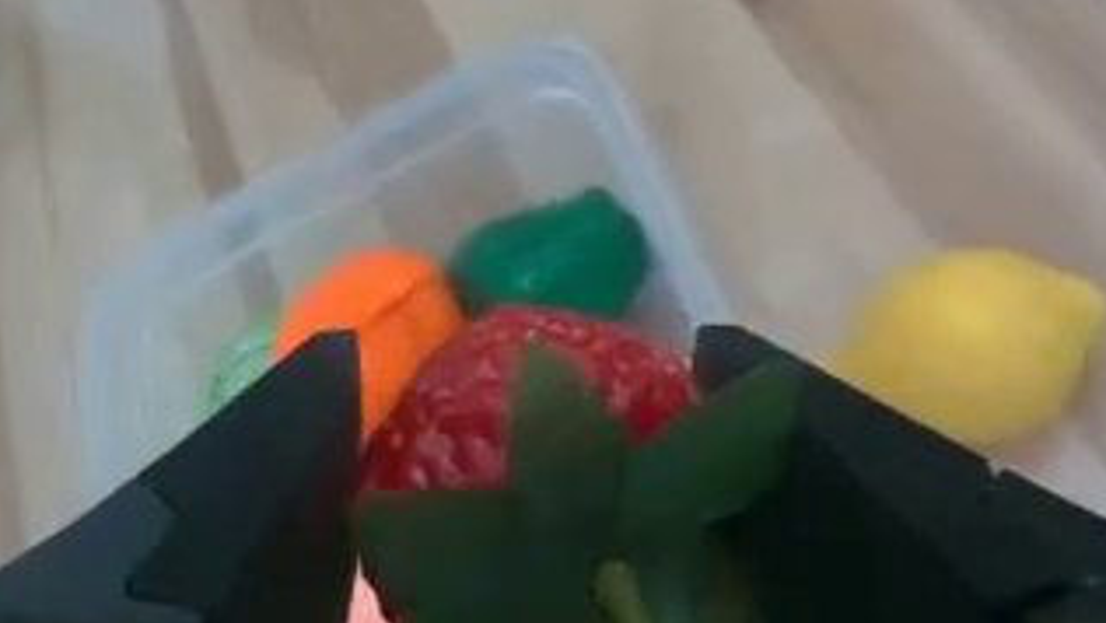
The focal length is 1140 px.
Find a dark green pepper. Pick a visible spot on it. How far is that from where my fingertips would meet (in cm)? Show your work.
Where the fingertips would meet: at (530, 370), depth: about 10.9 cm
Dark green pepper: at (561, 257), depth: about 28.9 cm
Forward = object depth - fingertip depth = 28.9 - 10.9 = 18.0 cm
Right of the fingertips: about 2.5 cm
Down from the fingertips: about 0.2 cm
Total distance = sqrt(forward^2 + right^2 + down^2) = sqrt(18.0^2 + 2.5^2 + 0.2^2) = 18.2 cm
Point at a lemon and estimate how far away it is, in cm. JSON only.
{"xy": [981, 323], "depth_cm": 24.2}
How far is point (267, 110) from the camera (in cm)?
43.2
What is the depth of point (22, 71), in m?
0.521
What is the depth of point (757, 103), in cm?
33.6
